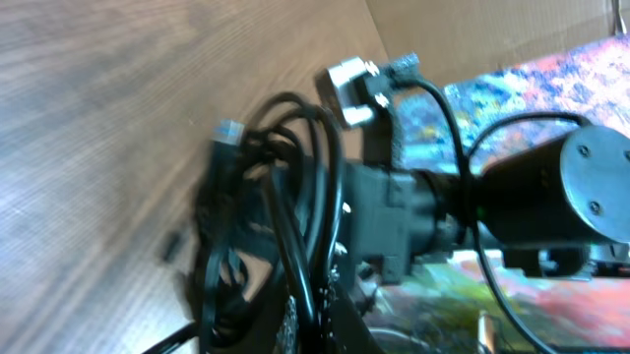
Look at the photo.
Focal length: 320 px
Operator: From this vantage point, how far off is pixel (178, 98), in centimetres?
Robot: 32.1 cm
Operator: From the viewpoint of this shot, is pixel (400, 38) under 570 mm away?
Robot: No
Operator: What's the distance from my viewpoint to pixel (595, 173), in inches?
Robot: 5.8 in
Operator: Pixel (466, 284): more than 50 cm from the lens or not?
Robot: Yes
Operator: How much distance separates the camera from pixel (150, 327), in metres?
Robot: 0.266 m
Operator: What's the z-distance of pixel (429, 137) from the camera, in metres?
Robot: 0.940 m
